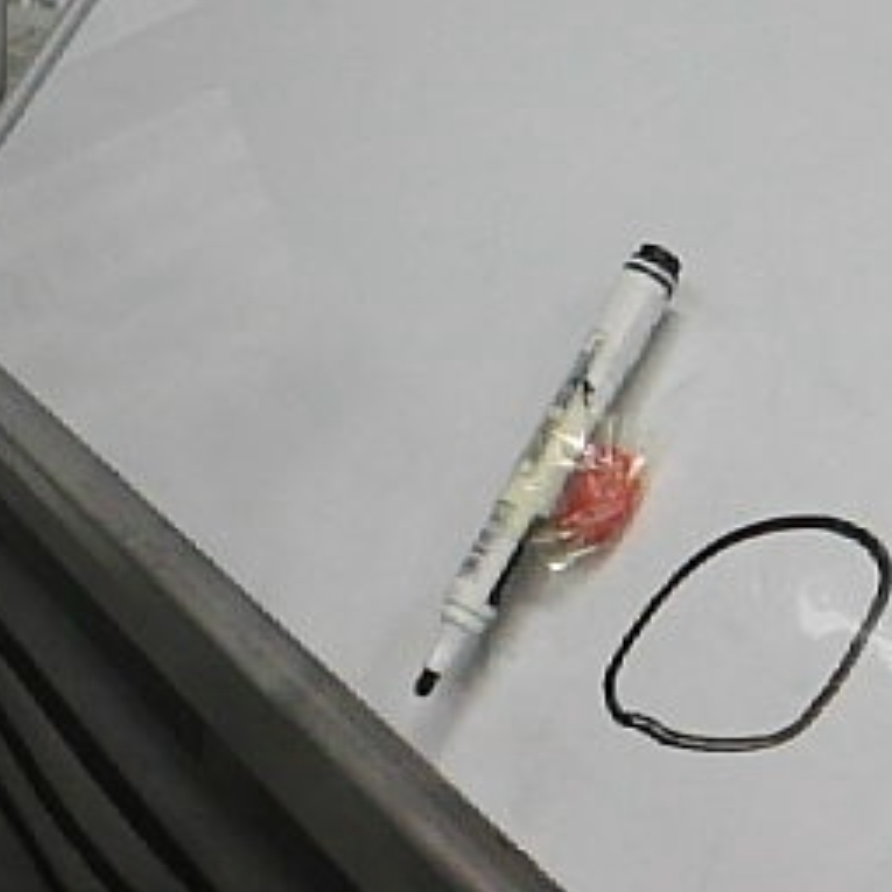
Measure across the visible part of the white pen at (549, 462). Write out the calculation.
Actual size ≈ 13.8 cm
Opposite edges: (423, 693), (668, 249)
Apparent size = √((668 - 423)² + (693 - 249)²) = 507 px
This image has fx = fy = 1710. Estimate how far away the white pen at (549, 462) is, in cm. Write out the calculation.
Distance = focal length · actual size / apparent size = 1710 · 13.8 / 507 = 46.5 cm
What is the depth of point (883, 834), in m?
0.384
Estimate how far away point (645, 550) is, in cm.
45.7
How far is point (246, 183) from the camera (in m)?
0.634
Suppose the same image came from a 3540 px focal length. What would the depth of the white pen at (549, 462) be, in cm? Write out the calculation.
Distance = focal length · actual size / apparent size = 3540 · 13.8 / 507 = 96.4 cm
